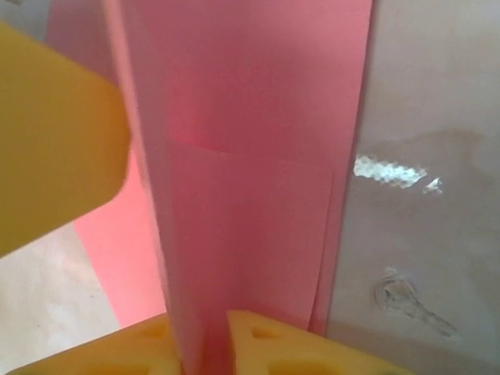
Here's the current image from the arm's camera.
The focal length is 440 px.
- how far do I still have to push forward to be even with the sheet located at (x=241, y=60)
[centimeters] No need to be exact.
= 3
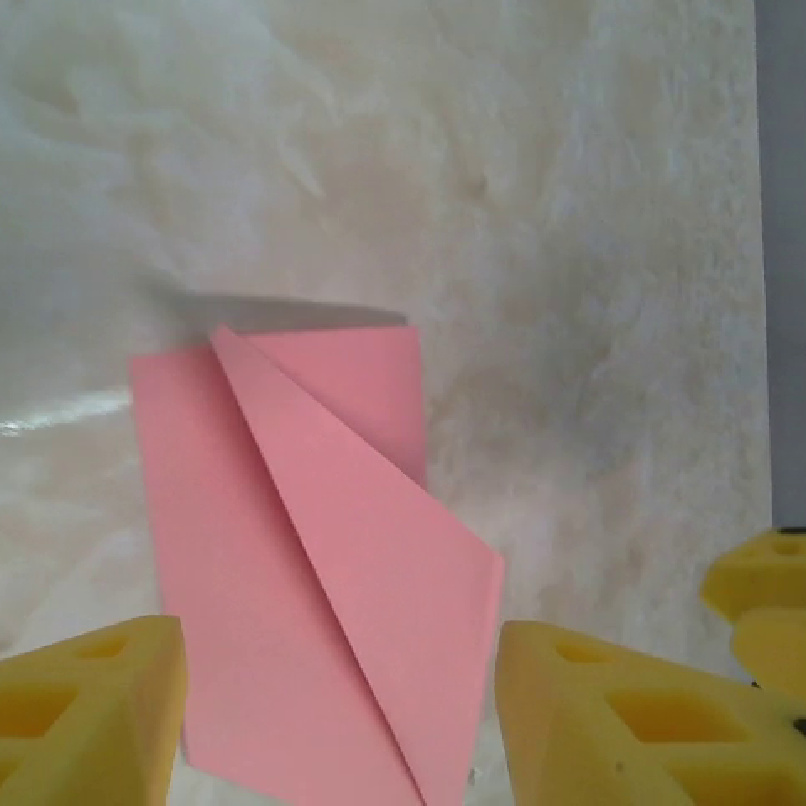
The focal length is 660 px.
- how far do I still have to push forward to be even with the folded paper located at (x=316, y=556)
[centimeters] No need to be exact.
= 8
